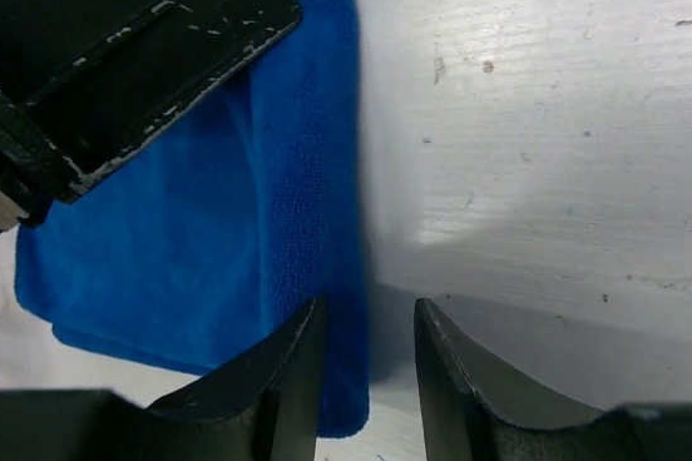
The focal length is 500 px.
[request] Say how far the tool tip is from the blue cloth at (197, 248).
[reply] ~8.8 cm
